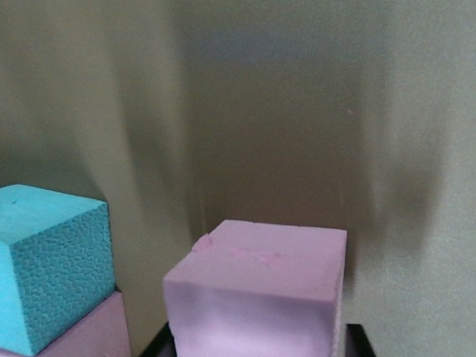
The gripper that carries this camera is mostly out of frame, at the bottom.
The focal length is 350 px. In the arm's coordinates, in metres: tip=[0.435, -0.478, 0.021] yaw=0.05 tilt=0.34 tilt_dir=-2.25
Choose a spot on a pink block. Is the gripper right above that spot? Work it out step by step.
Pink block: pixel (252, 297)
Going straight down, the gripper lands at: (264, 347)
Offset right in the image ≈ 0.008 m, ignoring height (the point only appears left of the landing spot because of the viewpoint)
Offset up in the image ≈ 0.051 m
Image right, in the arm's axes = (cos(yaw), sin(yaw)) = (cos(0.05), sin(0.05)) = (0.999, 0.050)
Image up, in the arm's axes = (-sin(yaw), cos(yaw)) = (-0.050, 0.999)
Move = offset right * image right + offset up * image up = 0.008 * (0.999, 0.050) + 0.051 * (-0.050, 0.999) = (0.005, 0.051) m
Target = tip + move = (0.435, -0.478) + (0.005, 0.051) = (0.440, -0.427) m
Distance to move = sqrt(0.005^2 + 0.051^2) = 0.051 m
Lined up (within 0.02 m)? 0.051 >= 0.02, so no
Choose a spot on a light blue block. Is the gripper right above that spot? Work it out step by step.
Light blue block: pixel (54, 268)
Going straight down, the gripper lands at: (264, 347)
Offset right in the image ≈ -0.100 m
Offset up in the image ≈ 0.037 m
Image right, in the arm's axes = (cos(yaw), sin(yaw)) = (cos(0.05), sin(0.05)) = (0.999, 0.050)
Image up, in the arm's axes = (-sin(yaw), cos(yaw)) = (-0.050, 0.999)
Move = offset right * image right + offset up * image up = -0.100 * (0.999, 0.050) + 0.037 * (-0.050, 0.999) = (-0.102, 0.032) m
Target = tip + move = (0.435, -0.478) + (-0.102, 0.032) = (0.333, -0.446) m
Distance to move = sqrt((-0.102)^2 + 0.032^2) = 0.107 m
Lined up (within 0.02 m)? 0.107 >= 0.02, so no
